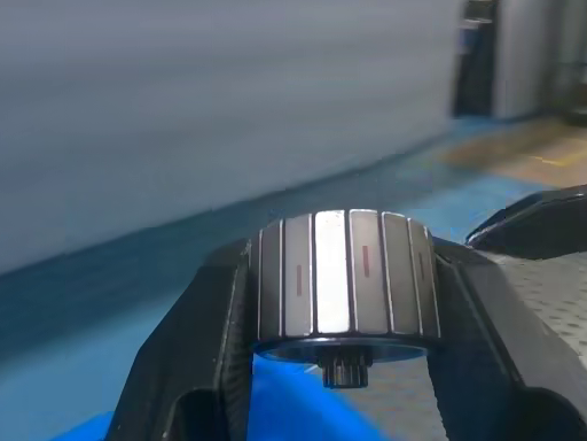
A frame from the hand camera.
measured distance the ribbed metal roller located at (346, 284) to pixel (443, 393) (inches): 1.1
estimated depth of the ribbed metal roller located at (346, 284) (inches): 3.0
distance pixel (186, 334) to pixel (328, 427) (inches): 6.5
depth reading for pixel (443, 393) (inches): 3.2
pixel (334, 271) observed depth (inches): 3.1
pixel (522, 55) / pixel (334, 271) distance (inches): 38.2
